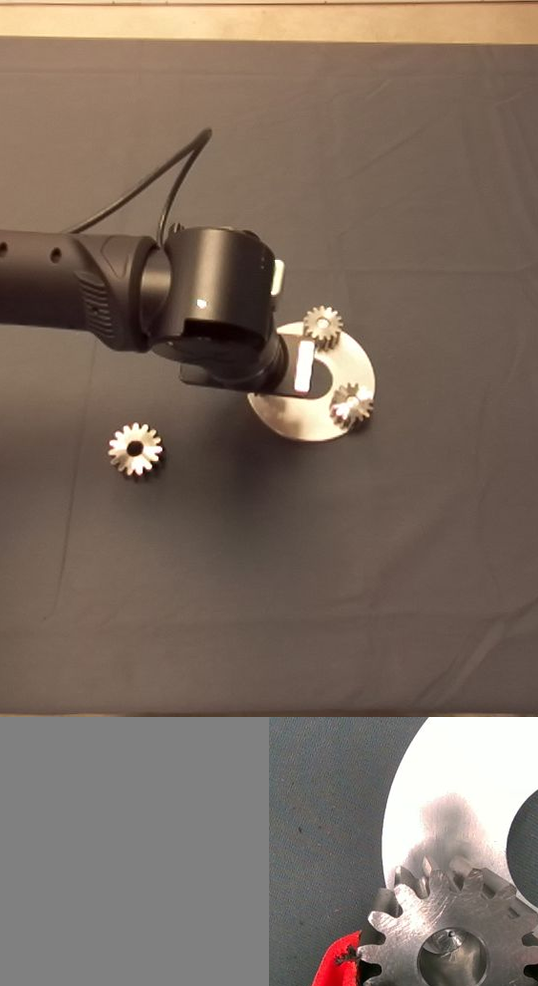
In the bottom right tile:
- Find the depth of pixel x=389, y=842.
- Somewhere near 13.2 centimetres.
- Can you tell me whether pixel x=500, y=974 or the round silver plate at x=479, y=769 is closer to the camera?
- Pixel x=500, y=974 is closer.
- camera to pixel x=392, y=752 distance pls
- It's about 13.2 centimetres away.
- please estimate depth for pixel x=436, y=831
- Close to 13.1 centimetres.
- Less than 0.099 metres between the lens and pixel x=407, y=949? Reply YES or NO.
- YES
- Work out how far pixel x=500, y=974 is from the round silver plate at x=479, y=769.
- Best guess: 7.4 centimetres.
